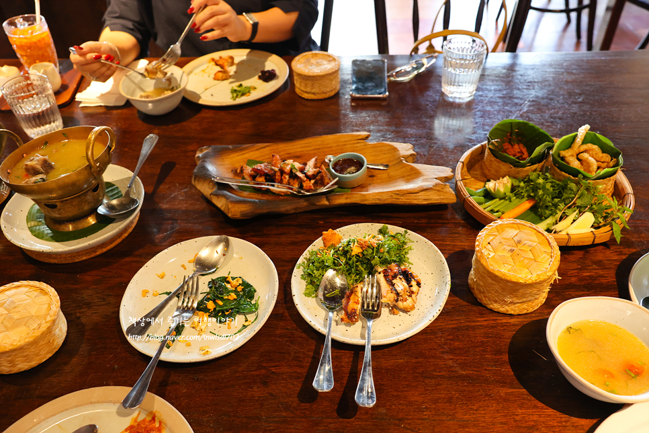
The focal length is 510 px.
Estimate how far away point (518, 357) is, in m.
0.632
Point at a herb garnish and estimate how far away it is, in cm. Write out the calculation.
Location: (354, 261)
Endpoints: (301, 275), (410, 241)
Span in pixels = √((410 − 301)² + (275 − 241)²) = 114 px
True span ≈ 15.9 cm
Depth = focal length × true span / span in pixels = 510 × 15.9 / 114 = 71.1 cm
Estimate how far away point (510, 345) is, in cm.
64.4
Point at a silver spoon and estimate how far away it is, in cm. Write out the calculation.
Location: (332, 304)
Endpoints: (322, 391), (334, 269)
Span in pixels = √((334 − 322)² + (391 − 269)²) = 123 px
True span ≈ 16.1 cm
Depth = focal length × true span / span in pixels = 510 × 16.1 / 123 = 66.8 cm
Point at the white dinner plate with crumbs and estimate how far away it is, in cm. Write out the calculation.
Location: (386, 321)
Endpoints: (300, 312), (449, 278)
Span in pixels = √((449 − 300)² + (312 − 278)²) = 153 px
True span ≈ 20.3 cm
Depth = focal length × true span / span in pixels = 510 × 20.3 / 153 = 67.7 cm
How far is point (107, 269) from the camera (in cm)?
77.1
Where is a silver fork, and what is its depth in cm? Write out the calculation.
Location: (177, 318)
Endpoints: (128, 408), (197, 275)
Span in pixels = √((197 − 128)² + (408 − 275)²) = 150 px
True span ≈ 19.9 cm
Depth = focal length × true span / span in pixels = 510 × 19.9 / 150 = 67.7 cm
